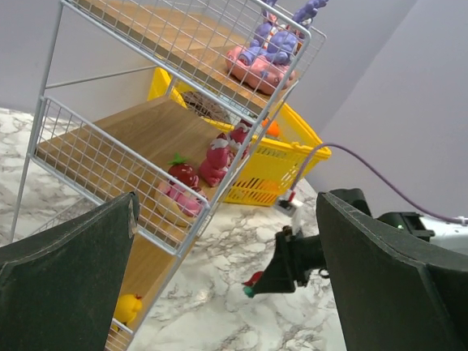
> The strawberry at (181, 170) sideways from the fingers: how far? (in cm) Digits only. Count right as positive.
-5.7
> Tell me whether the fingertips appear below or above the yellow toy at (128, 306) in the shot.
above
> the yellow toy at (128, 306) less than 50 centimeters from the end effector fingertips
yes
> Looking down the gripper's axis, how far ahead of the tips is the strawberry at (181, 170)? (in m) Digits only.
0.132
